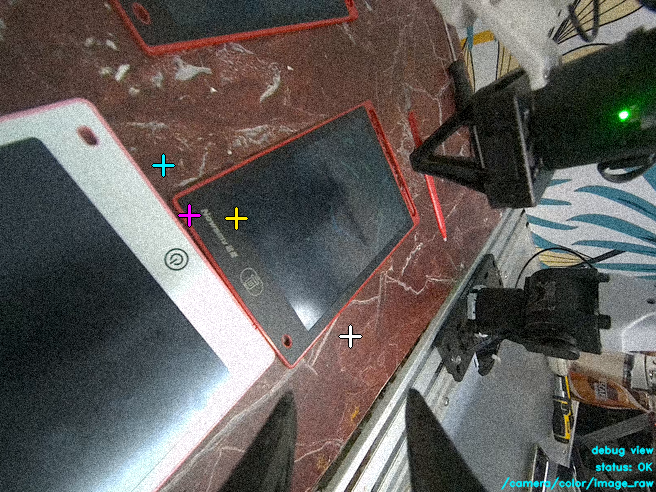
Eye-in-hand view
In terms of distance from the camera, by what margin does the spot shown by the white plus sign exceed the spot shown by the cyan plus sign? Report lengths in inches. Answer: By about 3.1 inches.
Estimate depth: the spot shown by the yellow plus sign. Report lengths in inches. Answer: That's 8.0 inches.
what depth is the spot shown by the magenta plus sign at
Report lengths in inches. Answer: The depth is 7.3 inches.
